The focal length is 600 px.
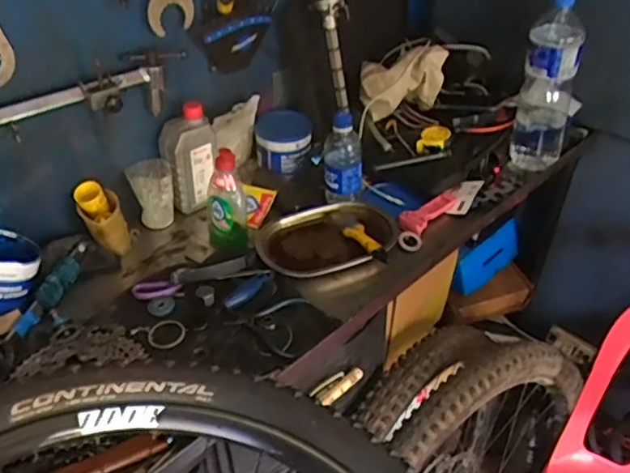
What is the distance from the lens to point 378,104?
1139 mm

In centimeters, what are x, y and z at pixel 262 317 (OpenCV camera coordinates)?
(-7.1, 10.9, 80.9)

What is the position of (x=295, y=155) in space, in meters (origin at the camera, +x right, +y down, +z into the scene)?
(-0.036, -0.148, 1.086)

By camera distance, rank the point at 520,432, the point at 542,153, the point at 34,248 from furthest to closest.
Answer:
the point at 520,432 → the point at 542,153 → the point at 34,248

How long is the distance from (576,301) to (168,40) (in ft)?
3.607

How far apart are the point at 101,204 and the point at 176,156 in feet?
0.447

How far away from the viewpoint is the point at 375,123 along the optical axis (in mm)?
1180

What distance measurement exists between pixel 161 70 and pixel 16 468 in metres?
0.569

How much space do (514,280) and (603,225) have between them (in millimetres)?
273

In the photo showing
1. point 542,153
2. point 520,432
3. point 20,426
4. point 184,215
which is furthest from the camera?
point 520,432

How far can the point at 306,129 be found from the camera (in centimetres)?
110.1

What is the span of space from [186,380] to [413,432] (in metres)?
0.410

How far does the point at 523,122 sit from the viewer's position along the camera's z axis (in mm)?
1113

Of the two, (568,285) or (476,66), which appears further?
(568,285)

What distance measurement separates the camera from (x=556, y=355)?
1065 millimetres

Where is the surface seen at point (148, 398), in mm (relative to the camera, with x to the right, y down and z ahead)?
(-173, 169, 621)

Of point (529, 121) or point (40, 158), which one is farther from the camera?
point (529, 121)

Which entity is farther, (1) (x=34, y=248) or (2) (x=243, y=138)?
(2) (x=243, y=138)

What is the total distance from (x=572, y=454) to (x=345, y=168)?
2.202 ft

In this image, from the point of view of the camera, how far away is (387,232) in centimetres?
96.9

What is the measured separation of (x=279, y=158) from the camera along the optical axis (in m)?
1.081

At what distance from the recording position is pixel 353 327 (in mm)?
824

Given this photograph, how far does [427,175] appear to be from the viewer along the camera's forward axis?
1.032 m
